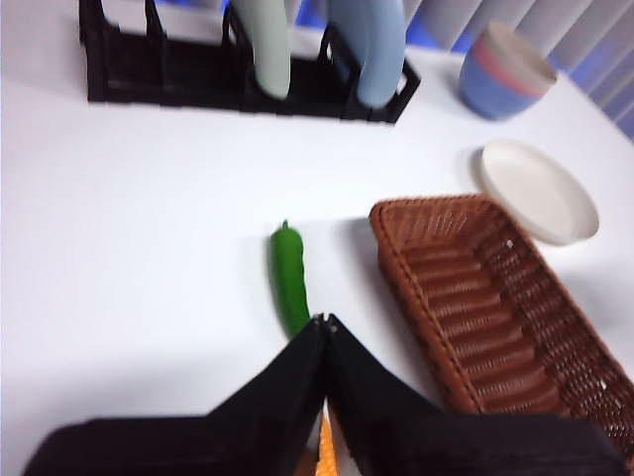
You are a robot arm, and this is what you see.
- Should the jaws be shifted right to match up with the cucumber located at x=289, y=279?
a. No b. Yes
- a
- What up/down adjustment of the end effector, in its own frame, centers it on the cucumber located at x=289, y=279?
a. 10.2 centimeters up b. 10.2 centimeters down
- b
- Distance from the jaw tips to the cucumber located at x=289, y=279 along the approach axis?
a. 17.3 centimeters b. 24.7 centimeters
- b
